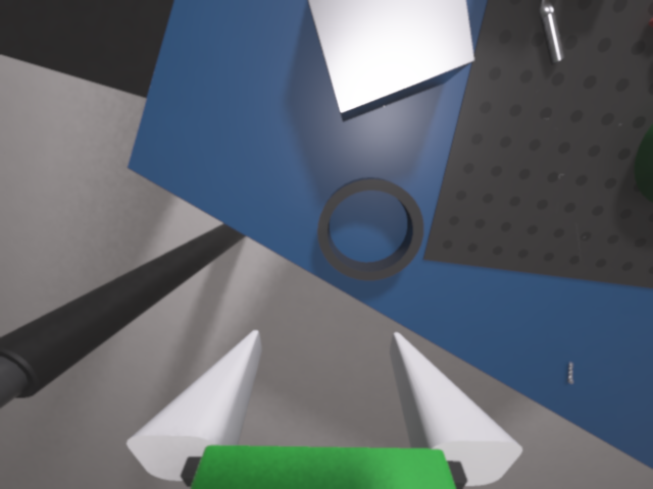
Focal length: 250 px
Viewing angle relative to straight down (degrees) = 19
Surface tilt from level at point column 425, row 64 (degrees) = 0
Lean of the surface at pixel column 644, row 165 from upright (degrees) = 0
